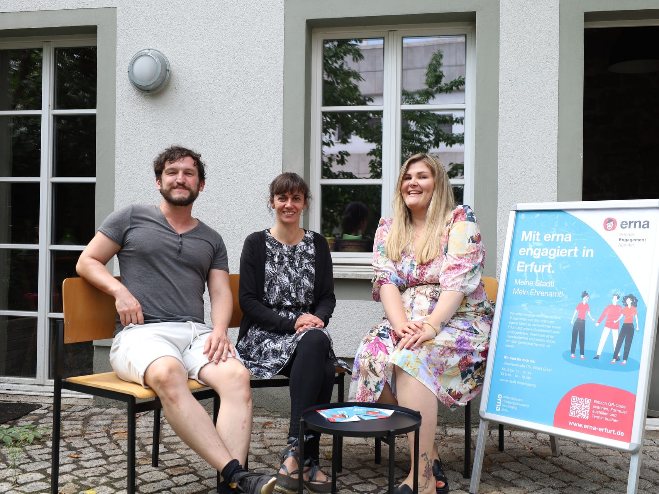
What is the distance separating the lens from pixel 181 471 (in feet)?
9.17

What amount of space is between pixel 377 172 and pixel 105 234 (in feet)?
6.25

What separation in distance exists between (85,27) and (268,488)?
11.2 feet

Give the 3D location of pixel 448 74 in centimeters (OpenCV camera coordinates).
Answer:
(80, -115, 386)

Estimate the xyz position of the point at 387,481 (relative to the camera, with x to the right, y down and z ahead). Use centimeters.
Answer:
(28, 111, 274)

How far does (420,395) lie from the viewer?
8.08 ft

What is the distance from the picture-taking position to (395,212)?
2.98 meters

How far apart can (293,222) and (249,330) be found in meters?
0.59

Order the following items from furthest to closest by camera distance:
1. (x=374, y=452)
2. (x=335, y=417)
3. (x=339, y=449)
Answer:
1. (x=374, y=452)
2. (x=339, y=449)
3. (x=335, y=417)

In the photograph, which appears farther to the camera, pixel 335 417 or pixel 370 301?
pixel 370 301

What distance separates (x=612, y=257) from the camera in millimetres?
2447

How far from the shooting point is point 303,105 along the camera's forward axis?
12.4ft

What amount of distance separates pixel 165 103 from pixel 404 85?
64.1 inches

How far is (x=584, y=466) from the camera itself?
9.52 feet

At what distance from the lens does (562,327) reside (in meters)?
2.50

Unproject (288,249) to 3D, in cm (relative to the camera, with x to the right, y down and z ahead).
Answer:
(-21, 1, 297)

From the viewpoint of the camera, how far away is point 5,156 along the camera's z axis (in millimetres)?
4330

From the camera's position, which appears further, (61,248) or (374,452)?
(61,248)

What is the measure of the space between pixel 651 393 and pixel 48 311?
389 cm

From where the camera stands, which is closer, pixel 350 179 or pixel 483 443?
pixel 483 443

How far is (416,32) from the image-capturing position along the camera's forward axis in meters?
3.86

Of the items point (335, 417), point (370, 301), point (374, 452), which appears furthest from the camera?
point (370, 301)

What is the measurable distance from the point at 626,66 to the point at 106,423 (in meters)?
5.49
